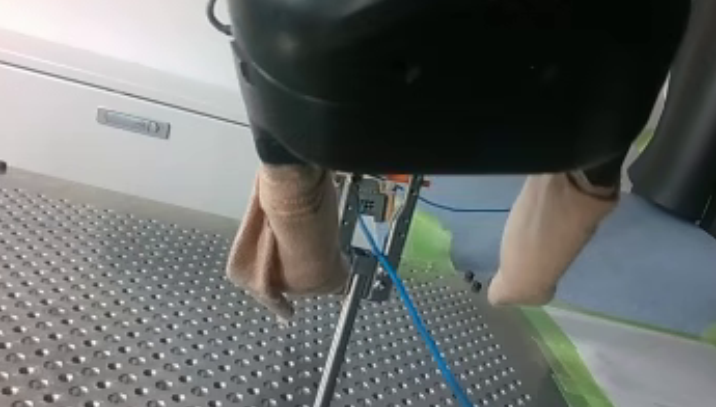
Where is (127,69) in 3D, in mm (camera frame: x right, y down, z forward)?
(-411, -239, 1165)

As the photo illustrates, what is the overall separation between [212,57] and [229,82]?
5.5 centimetres

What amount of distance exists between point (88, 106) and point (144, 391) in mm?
814

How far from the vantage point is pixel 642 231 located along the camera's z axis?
1031 millimetres

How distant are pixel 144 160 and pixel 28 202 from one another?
0.526 m

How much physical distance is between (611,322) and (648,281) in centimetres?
18.7

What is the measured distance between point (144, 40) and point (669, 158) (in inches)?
40.13

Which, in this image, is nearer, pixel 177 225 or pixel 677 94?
pixel 177 225

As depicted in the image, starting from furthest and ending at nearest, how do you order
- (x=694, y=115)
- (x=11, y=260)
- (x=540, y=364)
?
(x=694, y=115)
(x=540, y=364)
(x=11, y=260)

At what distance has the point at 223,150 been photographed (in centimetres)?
109.6

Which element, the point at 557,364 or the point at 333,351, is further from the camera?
the point at 557,364

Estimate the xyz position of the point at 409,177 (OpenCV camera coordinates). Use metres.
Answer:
(0.022, -0.011, 0.269)

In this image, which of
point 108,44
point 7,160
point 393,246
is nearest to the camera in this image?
point 393,246

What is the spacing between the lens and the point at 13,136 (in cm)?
106.4

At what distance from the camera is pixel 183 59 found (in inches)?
49.27

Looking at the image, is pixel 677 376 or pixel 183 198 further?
pixel 183 198

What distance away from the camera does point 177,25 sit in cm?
124.0

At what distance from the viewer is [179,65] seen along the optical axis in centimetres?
125.3

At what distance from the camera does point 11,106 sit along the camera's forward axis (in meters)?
1.050

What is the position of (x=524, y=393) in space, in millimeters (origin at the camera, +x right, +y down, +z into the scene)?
(127, 145, 472)

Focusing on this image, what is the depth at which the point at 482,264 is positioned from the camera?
0.795m

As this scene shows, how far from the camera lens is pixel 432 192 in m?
0.999

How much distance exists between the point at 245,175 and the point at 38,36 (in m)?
0.486
